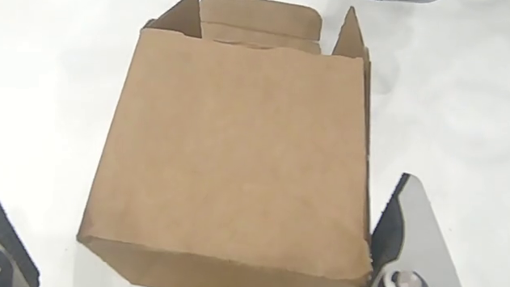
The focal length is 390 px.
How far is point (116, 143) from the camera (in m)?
0.116
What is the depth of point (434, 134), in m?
0.213
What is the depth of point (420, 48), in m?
0.240
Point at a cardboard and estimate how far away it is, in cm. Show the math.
Pixel: (228, 188)
Endpoints: (111, 123), (367, 170)
Size in pixels = √((367 − 111)² + (170 − 123)²) = 260 px
Actual size ≈ 7.8 cm
Distance from the camera = focal length × actual size / size in pixels = 390 × 7.8 / 260 = 11.7 cm
